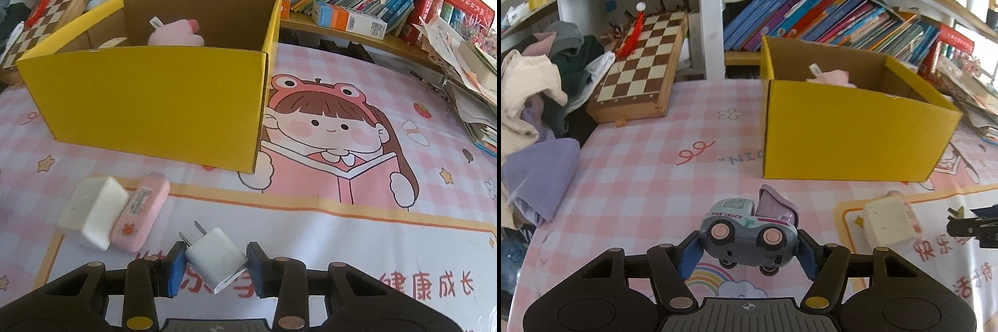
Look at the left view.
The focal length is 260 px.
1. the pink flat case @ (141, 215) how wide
26 millimetres
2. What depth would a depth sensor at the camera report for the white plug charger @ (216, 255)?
136 millimetres
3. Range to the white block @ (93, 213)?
172 millimetres
